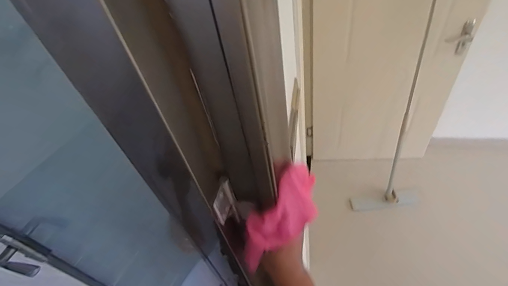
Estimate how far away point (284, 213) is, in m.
0.371
